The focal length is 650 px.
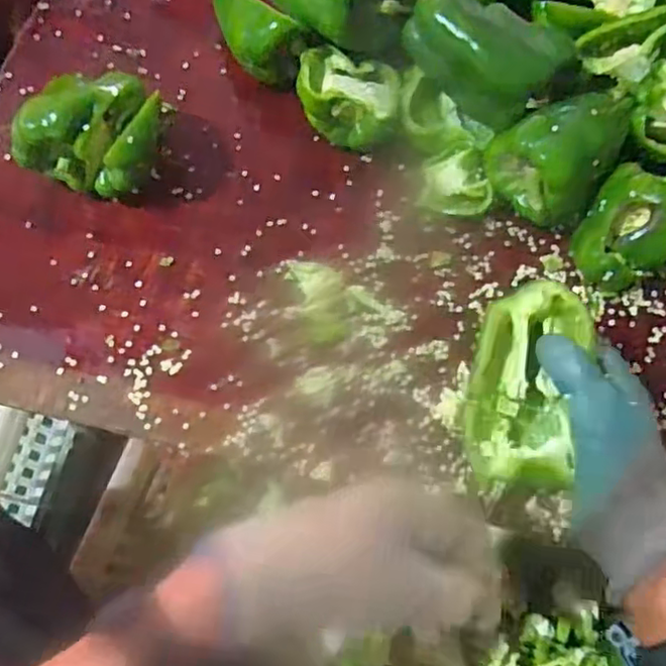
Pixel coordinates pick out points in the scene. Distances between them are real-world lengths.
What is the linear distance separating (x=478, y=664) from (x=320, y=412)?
8.84 inches

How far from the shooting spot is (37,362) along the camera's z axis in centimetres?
45.6

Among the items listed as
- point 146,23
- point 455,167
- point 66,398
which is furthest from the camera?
point 146,23

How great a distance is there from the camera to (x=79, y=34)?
1.860 feet

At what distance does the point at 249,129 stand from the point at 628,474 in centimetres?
38.1

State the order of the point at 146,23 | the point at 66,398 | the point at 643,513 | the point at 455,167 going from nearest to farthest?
the point at 643,513
the point at 66,398
the point at 455,167
the point at 146,23

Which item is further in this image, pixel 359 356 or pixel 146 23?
pixel 146 23

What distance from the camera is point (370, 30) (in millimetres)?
501

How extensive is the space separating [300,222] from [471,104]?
159 mm

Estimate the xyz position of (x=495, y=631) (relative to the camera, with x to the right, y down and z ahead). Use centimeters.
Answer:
(12.1, 22.1, 48.5)

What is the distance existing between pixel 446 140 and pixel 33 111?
0.296m

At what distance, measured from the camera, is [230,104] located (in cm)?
54.3

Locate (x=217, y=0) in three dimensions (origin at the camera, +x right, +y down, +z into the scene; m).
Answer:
(-0.093, -0.267, 0.521)

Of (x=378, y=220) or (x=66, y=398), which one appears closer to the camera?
(x=66, y=398)

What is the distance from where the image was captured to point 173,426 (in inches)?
17.41

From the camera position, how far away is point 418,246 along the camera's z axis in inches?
19.41

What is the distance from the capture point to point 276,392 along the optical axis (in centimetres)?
45.2

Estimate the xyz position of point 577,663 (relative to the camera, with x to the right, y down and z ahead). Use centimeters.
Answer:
(19.2, 25.9, 51.2)

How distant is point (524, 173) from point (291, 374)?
0.730ft

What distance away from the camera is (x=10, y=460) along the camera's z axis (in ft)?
1.851

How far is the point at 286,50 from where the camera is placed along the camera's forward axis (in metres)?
0.509

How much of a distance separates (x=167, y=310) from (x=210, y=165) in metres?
0.128

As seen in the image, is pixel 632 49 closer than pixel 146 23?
Yes
